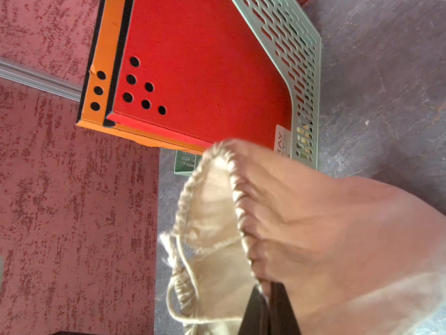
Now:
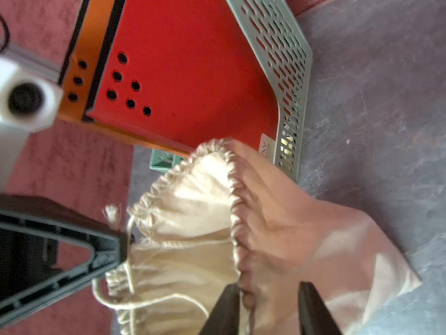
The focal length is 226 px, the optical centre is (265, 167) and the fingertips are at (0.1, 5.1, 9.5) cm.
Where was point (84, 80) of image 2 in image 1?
[103, 89]
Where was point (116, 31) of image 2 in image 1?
[127, 37]
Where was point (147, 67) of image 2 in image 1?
[158, 68]
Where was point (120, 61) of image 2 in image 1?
[132, 65]
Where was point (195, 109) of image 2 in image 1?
[207, 104]
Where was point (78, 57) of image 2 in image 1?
[96, 69]
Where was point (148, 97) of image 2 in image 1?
[162, 96]
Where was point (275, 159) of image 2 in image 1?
[292, 150]
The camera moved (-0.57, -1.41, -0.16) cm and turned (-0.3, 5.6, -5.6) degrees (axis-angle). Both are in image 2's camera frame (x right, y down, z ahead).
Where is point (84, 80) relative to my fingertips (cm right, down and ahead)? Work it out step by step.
Same point in image 1: (103, 89)
Lens distortion: small
With the camera's turn undone = (103, 89) rotated by (0.3, -5.6, 5.6) degrees = (76, 64)
Shift in y = 64 - 80 = -16 px
Pixels from centre = 64 - 167 = -103 px
Depth = (focal length × move down - pixels from centre × move ahead) / shift = (226 × (-1.41) - (-103) × (-0.16)) / (-16) = (-318.66 - 16.48) / (-16) = -335.14 / (-16) = 20.9 cm
Right of the camera ≈ -16.8 cm
Down from the camera ≈ -7.5 cm
From the fingertips = (right, down, depth) - fingertips = (-16.8, -7.5, 20.9) - (0.1, 5.1, 9.5) = (-16.9, -12.6, 11.4) cm
Would the fingertips close on that exact spot? no
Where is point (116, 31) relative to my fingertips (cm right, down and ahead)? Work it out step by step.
Same point in image 1: (127, 37)
Lens distortion: small
With the camera's turn undone = (127, 37) rotated by (0.3, -5.6, 5.6) degrees = (109, 12)
Shift in y = 12 - 31 = -19 px
Pixels from centre = 12 - 167 = -155 px
Depth = (focal length × move down - pixels from centre × move ahead) / shift = (226 × (-1.41) - (-155) × (-0.16)) / (-19) = (-318.66 - 24.8) / (-19) = -343.46 / (-19) = 18.1 cm
Right of the camera ≈ -12.0 cm
Down from the camera ≈ -10.1 cm
From the fingertips = (right, down, depth) - fingertips = (-12.0, -10.1, 18.1) - (0.1, 5.1, 9.5) = (-12.1, -15.2, 8.6) cm
Would the fingertips close on that exact spot? no
